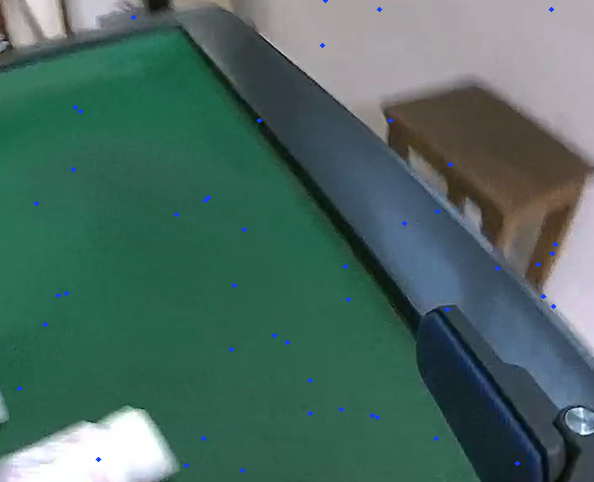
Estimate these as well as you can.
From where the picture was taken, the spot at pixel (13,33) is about 69.8 inches away.
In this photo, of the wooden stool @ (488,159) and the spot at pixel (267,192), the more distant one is the wooden stool @ (488,159).
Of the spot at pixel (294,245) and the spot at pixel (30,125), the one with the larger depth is the spot at pixel (30,125).
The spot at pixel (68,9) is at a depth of 72.7 inches.
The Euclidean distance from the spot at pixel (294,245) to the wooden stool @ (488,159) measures 25.2 inches.
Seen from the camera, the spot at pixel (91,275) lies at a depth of 10.8 inches.
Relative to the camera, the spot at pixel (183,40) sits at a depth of 20.9 inches.
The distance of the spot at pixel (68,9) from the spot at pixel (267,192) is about 78.5 inches.
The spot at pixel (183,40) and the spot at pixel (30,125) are 8.2 inches apart.
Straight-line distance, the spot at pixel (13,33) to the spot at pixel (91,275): 79.1 inches.
